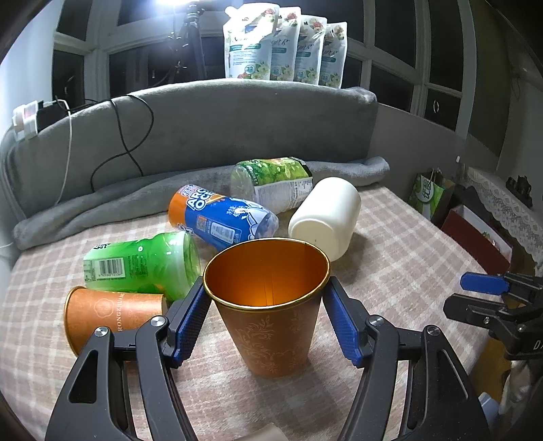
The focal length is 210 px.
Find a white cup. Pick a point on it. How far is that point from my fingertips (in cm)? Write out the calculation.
Where the fingertips would meet: at (267, 280), depth ≈ 13.1 cm
White cup: at (326, 217), depth ≈ 19.9 cm
Forward = object depth - fingertip depth = 19.9 - 13.1 = 6.8 cm
Right of the fingertips ≈ 5.7 cm
Down from the fingertips ≈ -4.3 cm
Total distance = sqrt(forward^2 + right^2 + down^2) = sqrt(6.8^2 + 5.7^2 + (-4.3)^2) = 9.9 cm
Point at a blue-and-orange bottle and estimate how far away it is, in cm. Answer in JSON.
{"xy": [221, 221], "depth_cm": 20.7}
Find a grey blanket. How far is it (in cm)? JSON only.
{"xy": [204, 136], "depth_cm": 30.5}
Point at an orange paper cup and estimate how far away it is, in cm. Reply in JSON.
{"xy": [272, 315], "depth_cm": 8.5}
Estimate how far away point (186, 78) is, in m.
0.312
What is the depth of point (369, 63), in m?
0.949
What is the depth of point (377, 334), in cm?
6.4
